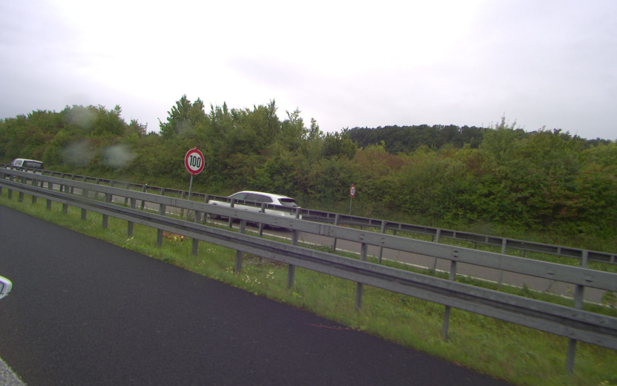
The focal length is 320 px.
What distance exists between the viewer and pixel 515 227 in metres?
18.1

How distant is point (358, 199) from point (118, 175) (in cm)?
3287

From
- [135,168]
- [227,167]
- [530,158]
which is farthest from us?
[135,168]

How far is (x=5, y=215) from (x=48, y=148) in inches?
2256

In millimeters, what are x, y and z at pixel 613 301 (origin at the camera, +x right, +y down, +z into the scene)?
(5505, 1741, 5745)

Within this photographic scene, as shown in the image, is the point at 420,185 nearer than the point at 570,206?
No

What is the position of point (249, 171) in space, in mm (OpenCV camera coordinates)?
(-5541, -2657, 28936)

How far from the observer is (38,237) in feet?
22.3

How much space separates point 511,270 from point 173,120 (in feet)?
150

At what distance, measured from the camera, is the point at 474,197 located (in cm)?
1868

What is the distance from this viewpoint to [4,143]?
67527 mm

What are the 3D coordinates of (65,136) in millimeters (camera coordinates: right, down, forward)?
(-40558, -10291, 52515)

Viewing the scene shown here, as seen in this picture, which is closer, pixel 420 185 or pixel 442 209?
pixel 442 209

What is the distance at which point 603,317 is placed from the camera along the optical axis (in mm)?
5570

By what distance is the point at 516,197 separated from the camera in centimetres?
1786

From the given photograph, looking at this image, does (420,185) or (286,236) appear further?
(420,185)

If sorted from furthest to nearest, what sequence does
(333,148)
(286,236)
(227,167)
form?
(227,167) → (333,148) → (286,236)

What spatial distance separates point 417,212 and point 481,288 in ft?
50.6

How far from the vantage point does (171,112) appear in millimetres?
44260

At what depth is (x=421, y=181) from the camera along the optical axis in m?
21.3

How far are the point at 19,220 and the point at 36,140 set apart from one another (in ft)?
218

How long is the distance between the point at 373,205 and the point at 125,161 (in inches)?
1347

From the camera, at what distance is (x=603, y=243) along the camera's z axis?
52.4ft
